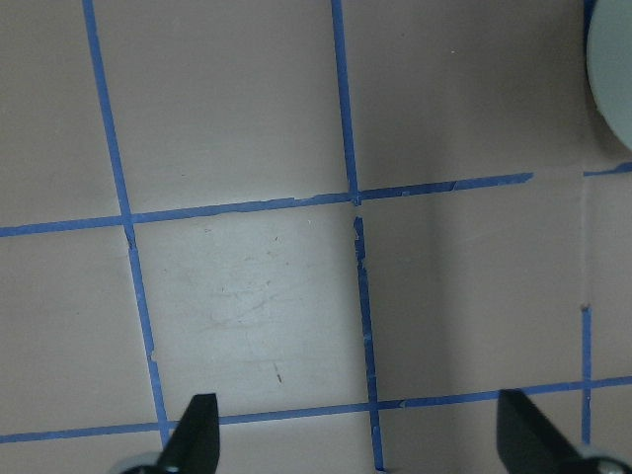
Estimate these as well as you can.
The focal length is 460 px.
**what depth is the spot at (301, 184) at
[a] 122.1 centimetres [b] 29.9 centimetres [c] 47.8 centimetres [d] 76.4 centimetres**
[c] 47.8 centimetres

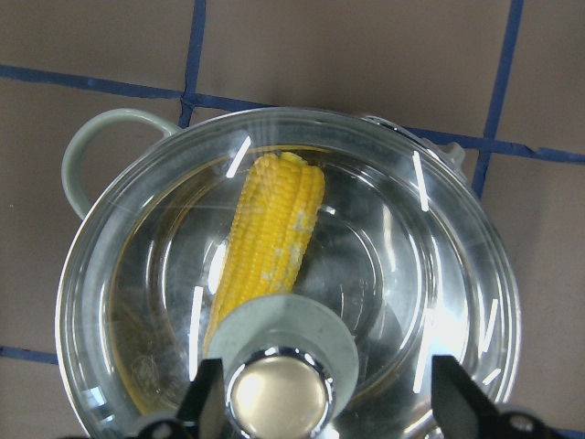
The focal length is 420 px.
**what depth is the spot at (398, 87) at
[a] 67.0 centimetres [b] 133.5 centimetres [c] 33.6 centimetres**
[c] 33.6 centimetres

